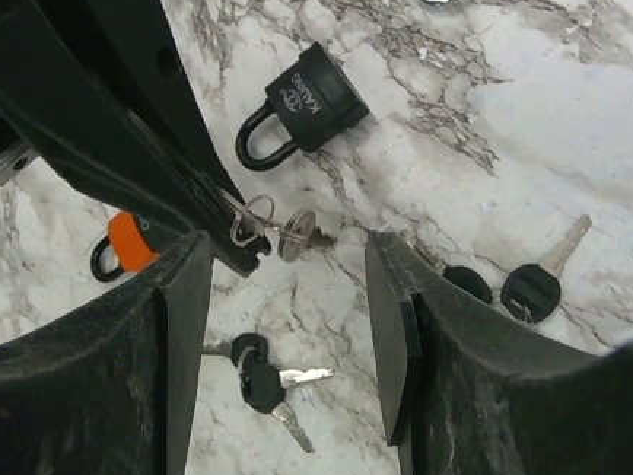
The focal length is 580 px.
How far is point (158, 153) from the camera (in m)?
0.172
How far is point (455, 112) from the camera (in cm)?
34.1
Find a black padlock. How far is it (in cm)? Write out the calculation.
Position in the image: (307, 105)
Edge pixels: (239, 157), (344, 76)
Apparent size = sqrt((344 - 239)**2 + (157 - 76)**2) = 133 px
Actual size ~ 8.8 cm
Distance = focal length * actual size / apparent size = 580 * 8.8 / 133 = 38.4 cm
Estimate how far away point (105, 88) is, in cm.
15.7
